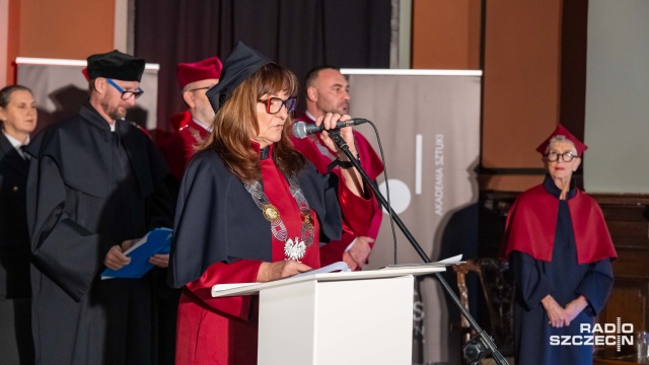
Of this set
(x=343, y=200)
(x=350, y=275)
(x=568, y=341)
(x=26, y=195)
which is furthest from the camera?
(x=568, y=341)

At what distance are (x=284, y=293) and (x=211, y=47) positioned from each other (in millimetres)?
4606

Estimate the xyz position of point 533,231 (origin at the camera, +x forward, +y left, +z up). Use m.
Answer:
(5.20, -1.15, -0.27)

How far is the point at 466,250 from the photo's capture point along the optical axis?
20.4 ft

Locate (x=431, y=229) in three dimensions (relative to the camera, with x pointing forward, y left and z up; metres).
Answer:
(6.12, -0.69, -0.31)

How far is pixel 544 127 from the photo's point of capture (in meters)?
6.96

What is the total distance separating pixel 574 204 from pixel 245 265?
3162 mm

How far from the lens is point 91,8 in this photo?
678 centimetres

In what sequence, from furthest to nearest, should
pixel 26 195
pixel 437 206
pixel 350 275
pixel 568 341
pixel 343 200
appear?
pixel 437 206, pixel 568 341, pixel 26 195, pixel 343 200, pixel 350 275

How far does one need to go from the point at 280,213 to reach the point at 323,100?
9.21 feet

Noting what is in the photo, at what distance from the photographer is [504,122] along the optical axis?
704cm

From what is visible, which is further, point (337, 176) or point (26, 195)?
point (26, 195)

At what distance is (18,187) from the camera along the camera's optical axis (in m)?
5.07

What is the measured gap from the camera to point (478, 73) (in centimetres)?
611

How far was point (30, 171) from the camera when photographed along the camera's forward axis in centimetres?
425

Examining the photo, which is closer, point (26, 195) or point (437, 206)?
point (26, 195)

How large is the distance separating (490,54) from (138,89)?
3.28 metres

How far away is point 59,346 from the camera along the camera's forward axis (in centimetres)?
422

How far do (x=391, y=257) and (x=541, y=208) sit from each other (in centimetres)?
116

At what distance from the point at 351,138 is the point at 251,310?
2.10ft

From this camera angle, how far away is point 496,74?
278 inches

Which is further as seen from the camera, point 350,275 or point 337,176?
point 337,176

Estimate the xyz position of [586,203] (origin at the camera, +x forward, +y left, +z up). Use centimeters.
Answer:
(534, -148, -12)
